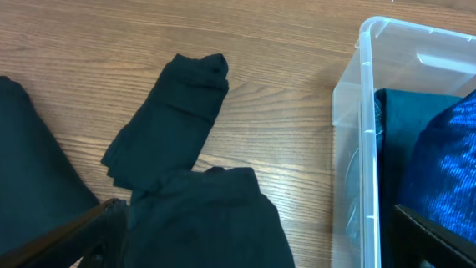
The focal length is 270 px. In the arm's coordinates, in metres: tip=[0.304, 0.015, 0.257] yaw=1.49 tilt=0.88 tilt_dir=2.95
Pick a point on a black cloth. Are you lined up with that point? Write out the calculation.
Black cloth: at (41, 196)
Spot straight below the gripper: (227, 230)
Error right in the image ≈ -0.197 m
Error up in the image ≈ 0.029 m
Image right, in the arm's axes = (cos(yaw), sin(yaw)) = (cos(1.49), sin(1.49)) = (0.081, 0.997)
Image up, in the arm's axes = (-sin(yaw), cos(yaw)) = (-0.997, 0.081)
Move = error right * image right + error up * image up = -0.197 * (0.081, 0.997) + 0.029 * (-0.997, 0.081) = (-0.045, -0.194) m
Goal = tip + move = (0.304, 0.015) + (-0.045, -0.194) = (0.259, -0.179) m
Length of the move = sqrt((-0.045)^2 + (-0.194)^2) = 0.199 m
Lined up (within 0.02 m)? 0.199 >= 0.02, so no
